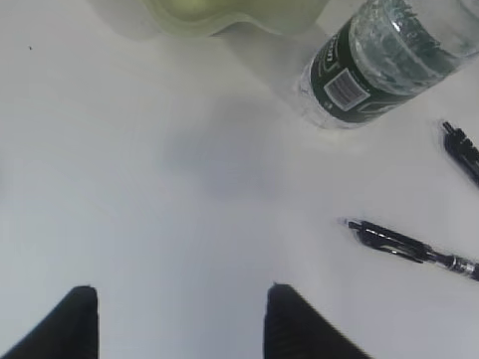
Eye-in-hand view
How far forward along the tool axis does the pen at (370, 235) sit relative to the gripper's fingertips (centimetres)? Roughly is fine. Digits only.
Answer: 20
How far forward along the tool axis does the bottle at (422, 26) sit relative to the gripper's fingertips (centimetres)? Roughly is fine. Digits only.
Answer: 14
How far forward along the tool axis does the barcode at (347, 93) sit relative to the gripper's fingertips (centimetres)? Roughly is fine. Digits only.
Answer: 20
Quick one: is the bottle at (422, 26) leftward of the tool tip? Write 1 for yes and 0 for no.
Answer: 0
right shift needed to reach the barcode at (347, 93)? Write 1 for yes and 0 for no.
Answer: 1
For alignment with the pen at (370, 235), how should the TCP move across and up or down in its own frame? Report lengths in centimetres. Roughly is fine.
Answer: right 13 and down 8
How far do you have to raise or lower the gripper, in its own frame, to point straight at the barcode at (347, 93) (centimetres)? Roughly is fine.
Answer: up 2
